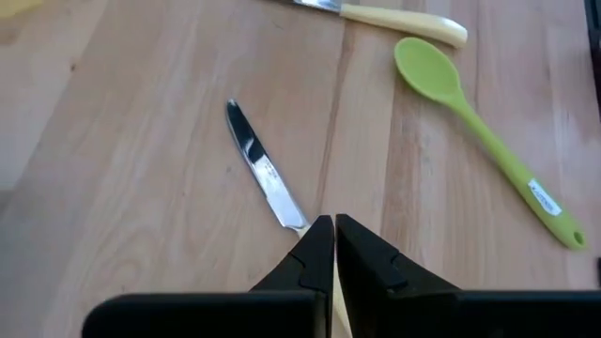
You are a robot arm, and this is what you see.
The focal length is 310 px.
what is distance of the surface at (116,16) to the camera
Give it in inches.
From the viewpoint of this photo, the surface at (116,16) is 9.1 in away.
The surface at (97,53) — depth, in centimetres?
From where the picture was taken, the surface at (97,53) is about 22.0 cm away.
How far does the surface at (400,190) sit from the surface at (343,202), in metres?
The vector from the surface at (343,202) to the surface at (400,190) has a length of 0.044 m.
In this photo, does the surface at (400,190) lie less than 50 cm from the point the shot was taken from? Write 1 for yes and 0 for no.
1
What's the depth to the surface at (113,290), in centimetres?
In this image, the depth of the surface at (113,290) is roughly 17.7 cm.
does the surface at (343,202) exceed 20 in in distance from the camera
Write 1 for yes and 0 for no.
0
